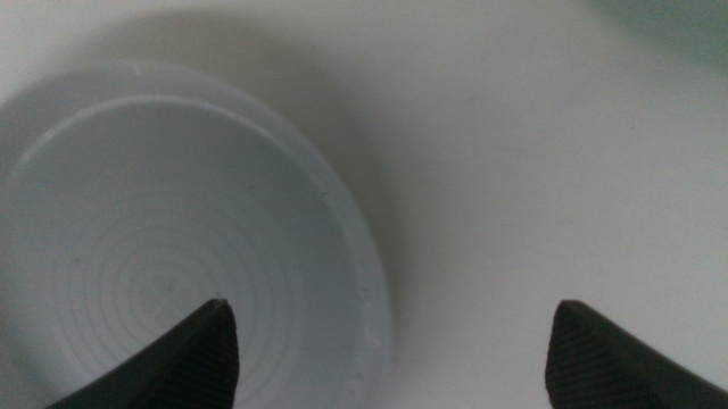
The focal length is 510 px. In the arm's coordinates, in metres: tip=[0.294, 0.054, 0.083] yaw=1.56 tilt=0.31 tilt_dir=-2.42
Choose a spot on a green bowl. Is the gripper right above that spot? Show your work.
Green bowl: pixel (683, 23)
Where the gripper would land: (426, 261)
Error right in the picture ≈ 0.083 m
Error up in the picture ≈ 0.086 m
Picture right, in the arm's axes = (cos(yaw), sin(yaw)) = (cos(1.56), sin(1.56)) = (0.011, 1.000)
Picture up, in the arm's axes = (-sin(yaw), cos(yaw)) = (-1.000, 0.011)
Move = error right * picture right + error up * picture up = 0.083 * (0.011, 1.000) + 0.086 * (-1.000, 0.011) = (-0.085, 0.084) m
New position = tip + move = (0.294, 0.054) + (-0.085, 0.084) = (0.209, 0.138) m
Length of the move = sqrt((-0.085)^2 + 0.084^2) = 0.120 m
Lined up (within 0.02 m)? 0.120 >= 0.02, so no
